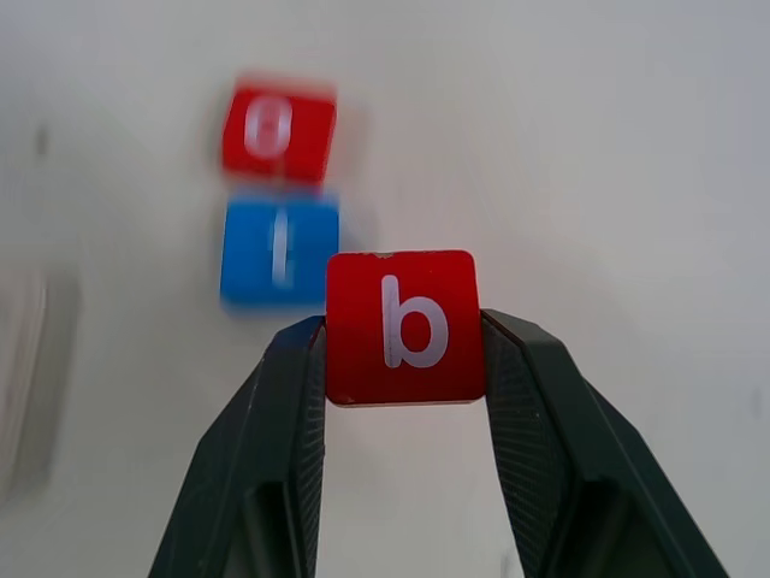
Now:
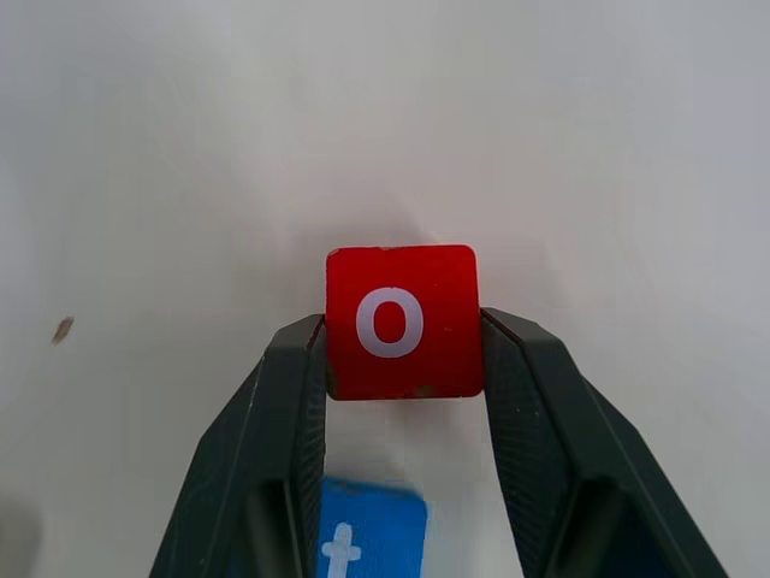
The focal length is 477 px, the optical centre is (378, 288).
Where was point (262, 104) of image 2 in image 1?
out of view
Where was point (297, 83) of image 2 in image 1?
out of view
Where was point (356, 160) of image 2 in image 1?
out of view
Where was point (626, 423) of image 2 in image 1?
on the gripper
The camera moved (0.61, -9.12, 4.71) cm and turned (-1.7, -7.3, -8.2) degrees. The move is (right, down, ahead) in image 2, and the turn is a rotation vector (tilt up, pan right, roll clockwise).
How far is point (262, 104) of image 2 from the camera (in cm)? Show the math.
Same point in image 1: out of view, so can't triangulate
Depth: about 13.4 cm
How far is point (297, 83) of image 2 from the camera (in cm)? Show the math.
Same point in image 1: out of view, so can't triangulate
Depth: about 13.5 cm
